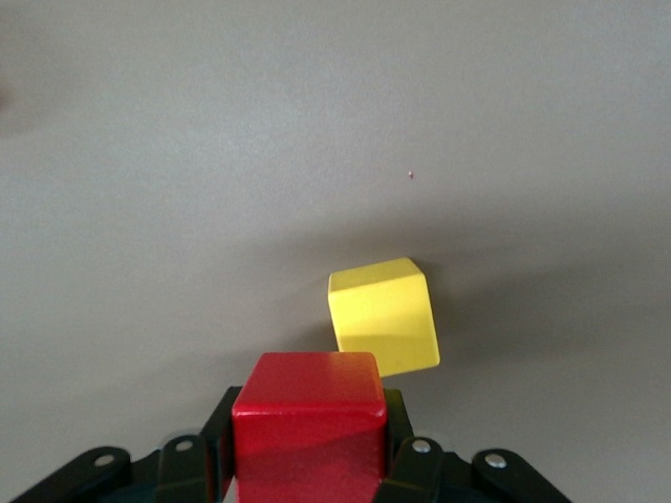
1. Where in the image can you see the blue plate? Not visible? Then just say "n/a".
n/a
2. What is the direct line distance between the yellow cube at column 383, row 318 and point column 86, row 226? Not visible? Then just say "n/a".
18.3 cm.
